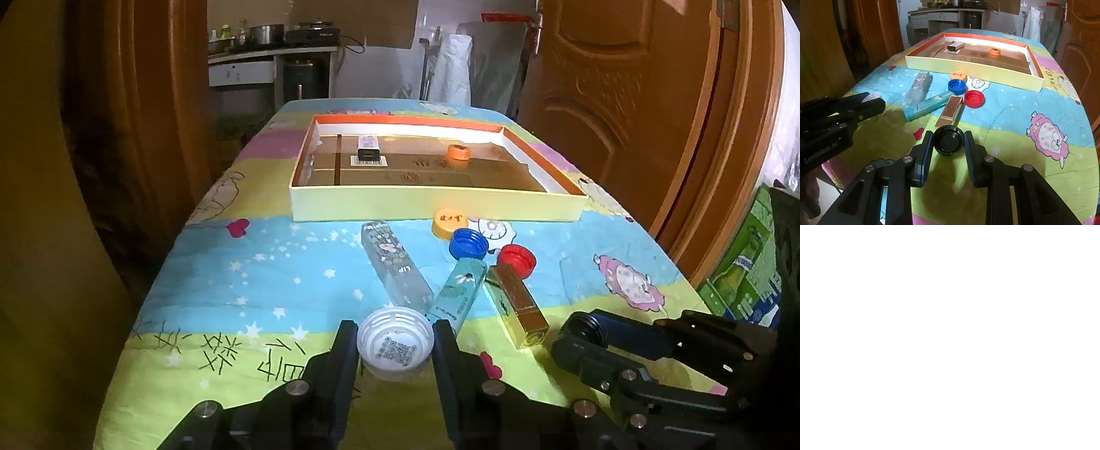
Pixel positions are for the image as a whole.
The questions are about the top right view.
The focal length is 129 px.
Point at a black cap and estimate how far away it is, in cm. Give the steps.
Position in the image: (949, 143)
Endpoints: (947, 156), (949, 124)
Size in pixels = sqrt((949 - 947)^2 + (156 - 124)^2) = 32 px
Physical size ≈ 3.0 cm
Distance = focal length * physical size / size in pixels = 129 * 3.0 / 32 = 12.1 cm
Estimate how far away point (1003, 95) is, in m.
0.20
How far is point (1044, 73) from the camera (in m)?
0.26
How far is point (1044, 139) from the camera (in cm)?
13.6
